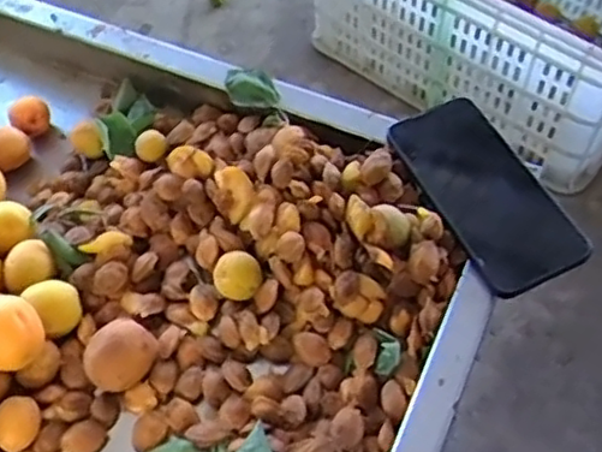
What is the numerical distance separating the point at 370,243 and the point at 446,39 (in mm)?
620

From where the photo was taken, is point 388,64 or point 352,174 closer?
point 352,174

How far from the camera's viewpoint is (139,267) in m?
0.587

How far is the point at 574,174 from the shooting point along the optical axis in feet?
3.654

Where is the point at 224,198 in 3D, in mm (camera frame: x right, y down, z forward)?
(-60, -22, 588)

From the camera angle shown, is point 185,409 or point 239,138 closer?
point 185,409

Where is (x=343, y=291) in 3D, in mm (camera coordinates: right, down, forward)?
(30, 46, 545)

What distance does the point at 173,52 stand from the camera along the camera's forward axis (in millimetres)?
652

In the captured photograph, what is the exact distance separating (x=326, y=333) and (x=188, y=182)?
158 millimetres

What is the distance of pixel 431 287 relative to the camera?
52.6 cm

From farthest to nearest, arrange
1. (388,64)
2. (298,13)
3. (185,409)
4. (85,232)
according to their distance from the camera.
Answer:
(298,13) > (388,64) > (85,232) > (185,409)

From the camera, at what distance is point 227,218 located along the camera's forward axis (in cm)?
58.4

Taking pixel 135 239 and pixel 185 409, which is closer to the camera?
pixel 185 409

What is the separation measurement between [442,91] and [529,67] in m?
0.202

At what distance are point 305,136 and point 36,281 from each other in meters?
0.229

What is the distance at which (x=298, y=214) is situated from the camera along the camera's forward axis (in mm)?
560

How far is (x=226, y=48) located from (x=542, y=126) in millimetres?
538

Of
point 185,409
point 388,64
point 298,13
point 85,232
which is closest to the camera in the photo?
point 185,409

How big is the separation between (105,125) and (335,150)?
0.199m

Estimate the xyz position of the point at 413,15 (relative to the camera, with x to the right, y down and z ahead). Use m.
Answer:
(0.164, -0.307, 1.082)

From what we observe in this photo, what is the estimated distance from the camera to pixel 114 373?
529 mm

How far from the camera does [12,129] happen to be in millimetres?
645

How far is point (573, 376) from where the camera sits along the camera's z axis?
3.382ft
